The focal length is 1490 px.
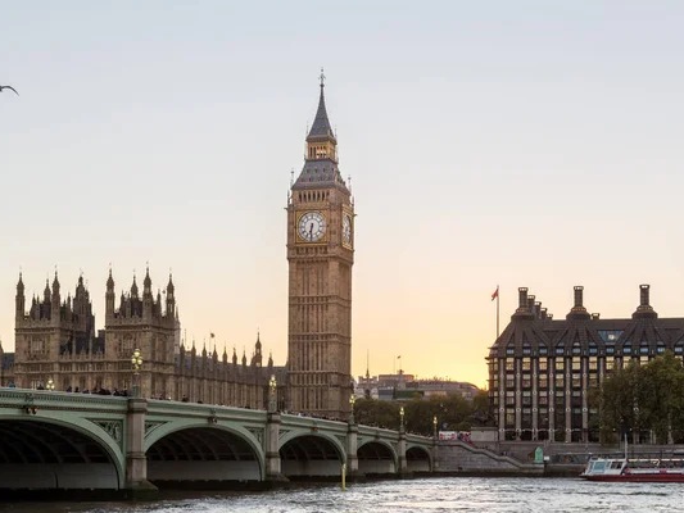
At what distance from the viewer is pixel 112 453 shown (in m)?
75.0

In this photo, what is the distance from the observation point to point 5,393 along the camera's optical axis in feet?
215

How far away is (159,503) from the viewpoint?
77440 millimetres

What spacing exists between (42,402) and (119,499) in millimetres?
9881

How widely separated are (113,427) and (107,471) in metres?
3.09

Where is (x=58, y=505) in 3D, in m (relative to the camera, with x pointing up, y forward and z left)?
(-12.49, 74.53, 14.19)

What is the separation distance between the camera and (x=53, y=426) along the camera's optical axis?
72223 millimetres

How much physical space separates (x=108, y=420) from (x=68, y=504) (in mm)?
4870

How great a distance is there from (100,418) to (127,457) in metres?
3.19

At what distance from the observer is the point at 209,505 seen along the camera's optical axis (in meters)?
78.0

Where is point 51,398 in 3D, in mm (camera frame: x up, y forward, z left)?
(-6573, 69039, 13445)

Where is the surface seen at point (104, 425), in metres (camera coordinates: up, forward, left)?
(-8.49, 74.92, 11.94)

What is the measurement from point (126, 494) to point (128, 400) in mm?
4758

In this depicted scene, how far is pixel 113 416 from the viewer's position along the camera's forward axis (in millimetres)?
75364

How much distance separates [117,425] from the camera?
7599 cm

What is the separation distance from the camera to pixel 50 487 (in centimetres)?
7953

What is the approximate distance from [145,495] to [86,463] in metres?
4.04

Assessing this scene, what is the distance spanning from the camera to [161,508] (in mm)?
73381
